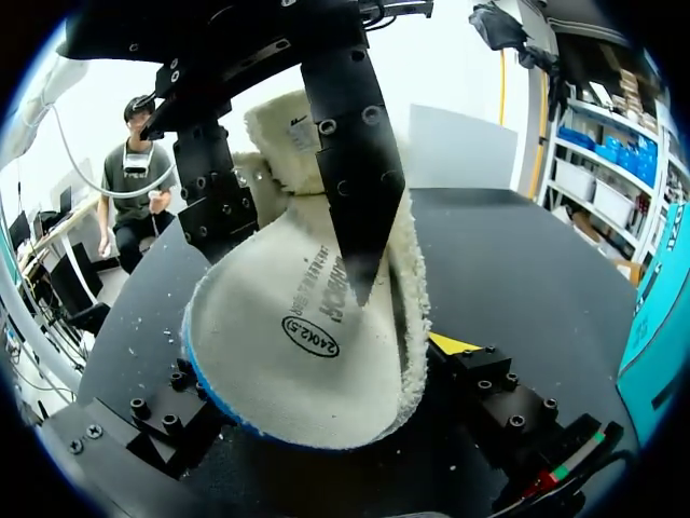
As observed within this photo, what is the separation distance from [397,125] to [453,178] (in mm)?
139

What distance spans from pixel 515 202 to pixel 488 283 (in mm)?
302

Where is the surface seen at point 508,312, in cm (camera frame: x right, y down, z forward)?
(12.1, 4.2, 13.3)

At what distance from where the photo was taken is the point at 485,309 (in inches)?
5.47

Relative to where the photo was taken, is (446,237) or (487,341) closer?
(487,341)

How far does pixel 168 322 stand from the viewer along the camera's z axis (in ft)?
0.41

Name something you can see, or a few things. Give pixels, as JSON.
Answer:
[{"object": "insole", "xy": [292, 325]}]

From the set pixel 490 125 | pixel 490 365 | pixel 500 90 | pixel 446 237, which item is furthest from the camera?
pixel 500 90

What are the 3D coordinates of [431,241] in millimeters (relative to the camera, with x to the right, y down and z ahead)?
(87, -14, 216)

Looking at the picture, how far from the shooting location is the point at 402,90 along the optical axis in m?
1.28

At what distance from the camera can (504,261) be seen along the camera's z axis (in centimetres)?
18.6

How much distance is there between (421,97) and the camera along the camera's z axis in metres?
1.33

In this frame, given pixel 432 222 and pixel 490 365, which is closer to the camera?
pixel 490 365

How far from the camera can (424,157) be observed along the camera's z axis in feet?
1.08

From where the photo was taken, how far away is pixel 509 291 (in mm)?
151

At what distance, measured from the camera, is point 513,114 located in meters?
1.32

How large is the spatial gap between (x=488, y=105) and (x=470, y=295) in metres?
2.15

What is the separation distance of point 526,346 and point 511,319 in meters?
0.03
